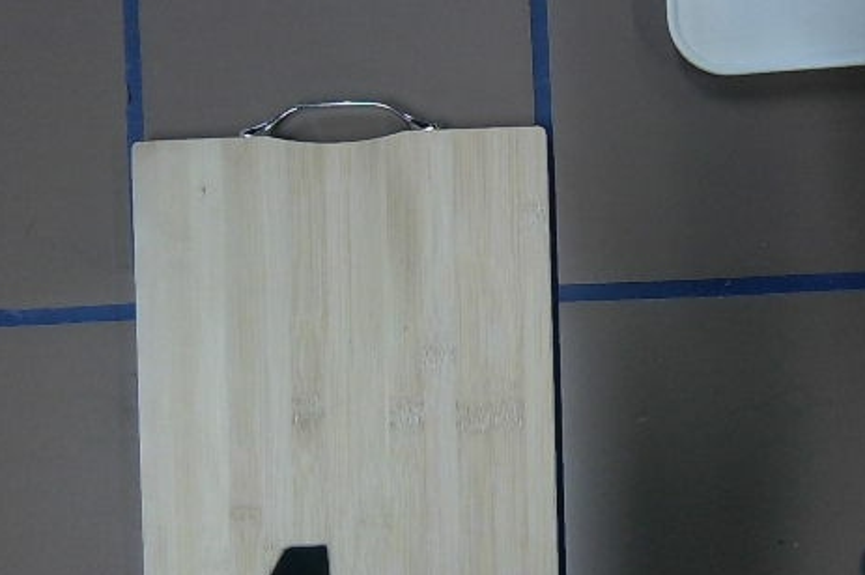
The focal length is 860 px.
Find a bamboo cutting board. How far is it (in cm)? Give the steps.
Location: (344, 297)
Endpoints: (140, 431), (554, 419)
Size in the image = √((554 − 140)² + (431 − 419)²) = 414 px
Actual size ≈ 24.8 cm
Depth = focal length × actual size ÷ size in the image = 860 × 24.8 ÷ 414 = 51.5 cm
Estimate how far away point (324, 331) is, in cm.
50.6
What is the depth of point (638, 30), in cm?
49.1
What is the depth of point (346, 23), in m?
0.51
